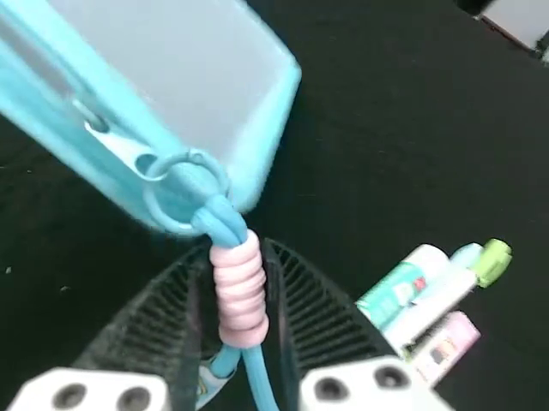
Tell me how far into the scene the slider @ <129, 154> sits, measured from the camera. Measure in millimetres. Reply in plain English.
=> In this image, the depth of the slider @ <129, 154> is roughly 105 millimetres.
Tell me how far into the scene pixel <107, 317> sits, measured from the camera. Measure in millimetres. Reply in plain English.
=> In this image, the depth of pixel <107, 317> is roughly 202 millimetres.
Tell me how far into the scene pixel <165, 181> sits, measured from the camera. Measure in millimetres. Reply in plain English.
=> In this image, the depth of pixel <165, 181> is roughly 112 millimetres.
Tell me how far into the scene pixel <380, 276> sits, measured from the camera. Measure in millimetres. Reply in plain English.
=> In this image, the depth of pixel <380, 276> is roughly 253 millimetres.
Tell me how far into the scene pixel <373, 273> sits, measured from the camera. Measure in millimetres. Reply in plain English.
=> In this image, the depth of pixel <373, 273> is roughly 252 millimetres.
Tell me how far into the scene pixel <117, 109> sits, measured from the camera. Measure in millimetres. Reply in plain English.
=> In this image, the depth of pixel <117, 109> is roughly 103 millimetres.
